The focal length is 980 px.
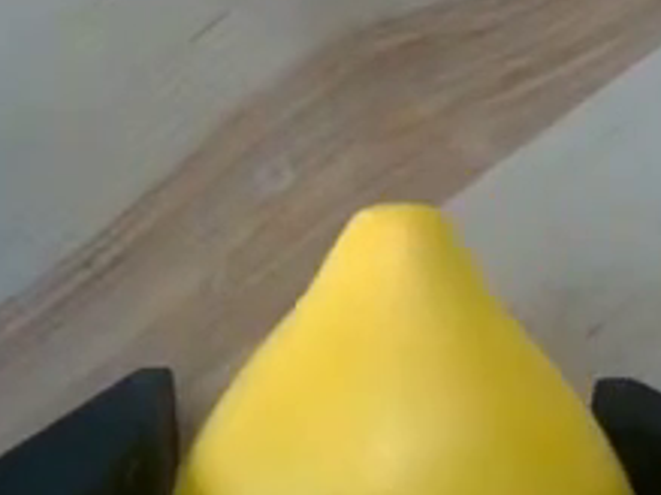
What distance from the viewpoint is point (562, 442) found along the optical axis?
0.260ft

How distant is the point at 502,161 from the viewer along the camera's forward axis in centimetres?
11.6

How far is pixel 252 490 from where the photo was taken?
0.078 metres

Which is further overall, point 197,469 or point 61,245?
point 61,245

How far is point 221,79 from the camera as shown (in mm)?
113

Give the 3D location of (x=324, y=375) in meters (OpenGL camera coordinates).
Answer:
(-0.001, -0.011, -0.081)

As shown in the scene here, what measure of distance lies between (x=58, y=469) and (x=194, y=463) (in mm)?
12

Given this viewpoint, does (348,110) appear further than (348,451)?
Yes

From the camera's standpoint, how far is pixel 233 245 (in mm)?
112

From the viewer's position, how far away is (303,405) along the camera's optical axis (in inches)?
3.15

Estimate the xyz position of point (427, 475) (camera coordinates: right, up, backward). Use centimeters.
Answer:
(0.7, -1.8, -7.5)

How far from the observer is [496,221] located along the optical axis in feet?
0.379

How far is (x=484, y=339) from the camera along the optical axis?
8.3 cm

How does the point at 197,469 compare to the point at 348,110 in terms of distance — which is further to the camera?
the point at 348,110

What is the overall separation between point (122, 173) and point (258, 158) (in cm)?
1.6

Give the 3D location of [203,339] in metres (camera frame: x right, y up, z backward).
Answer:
(-0.015, -0.010, -0.111)

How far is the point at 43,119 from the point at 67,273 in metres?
0.018

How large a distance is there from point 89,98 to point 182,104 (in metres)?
0.011

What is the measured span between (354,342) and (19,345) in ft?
0.149

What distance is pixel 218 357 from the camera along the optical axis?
0.364ft

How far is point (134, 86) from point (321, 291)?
3.9cm
